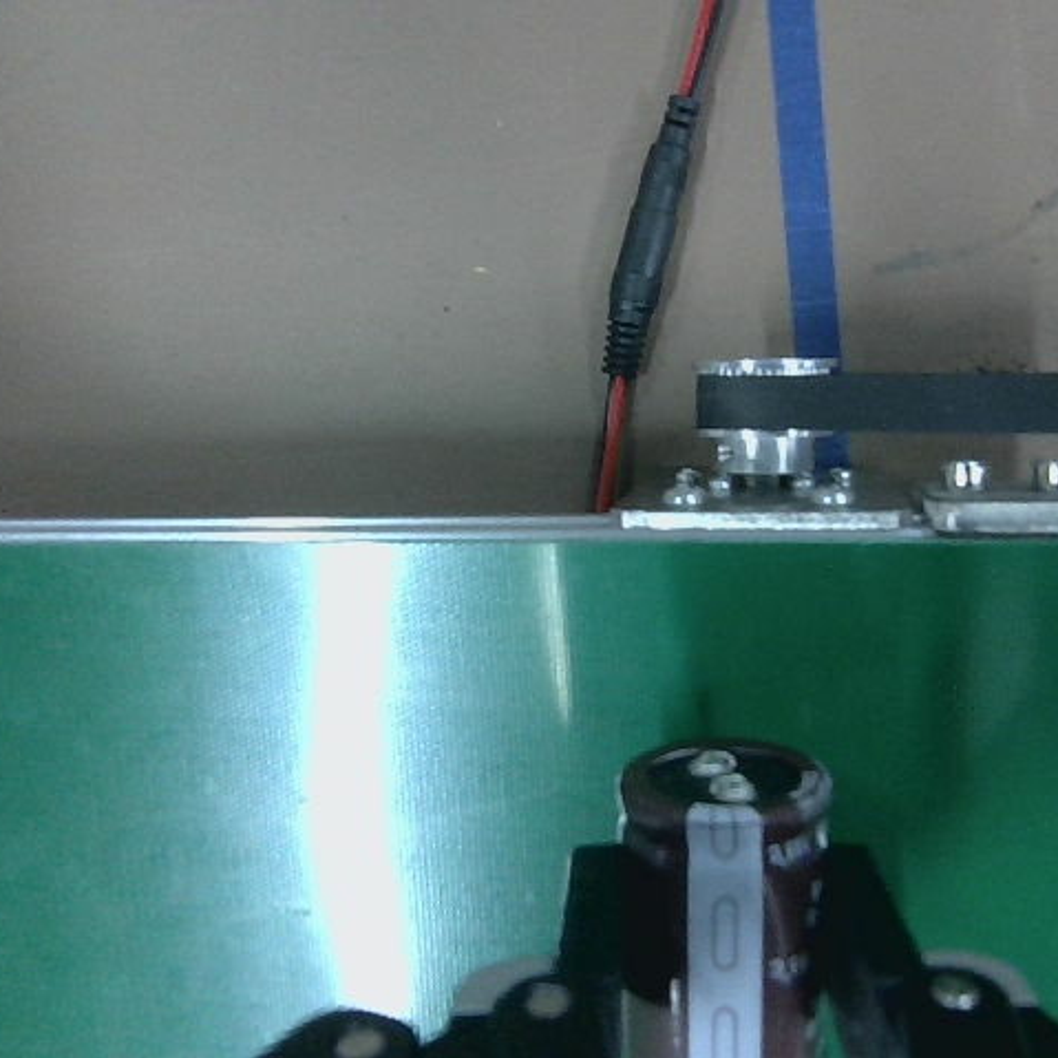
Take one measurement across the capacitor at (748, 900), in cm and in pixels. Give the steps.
Actual span ≈ 2.6 cm
Endpoints: (623, 900), (818, 900)
Span in pixels = 818 - 623 = 195 px
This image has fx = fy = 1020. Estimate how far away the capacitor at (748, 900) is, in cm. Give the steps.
Depth = focal length * actual span / span in pixels = 1020 * 2.6 / 195 = 13.6 cm
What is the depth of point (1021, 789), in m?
0.169
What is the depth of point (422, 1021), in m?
0.187
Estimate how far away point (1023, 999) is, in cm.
12.6
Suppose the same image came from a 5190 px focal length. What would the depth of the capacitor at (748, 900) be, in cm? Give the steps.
Depth = focal length * actual span / span in pixels = 5190 * 2.6 / 195 = 69.2 cm
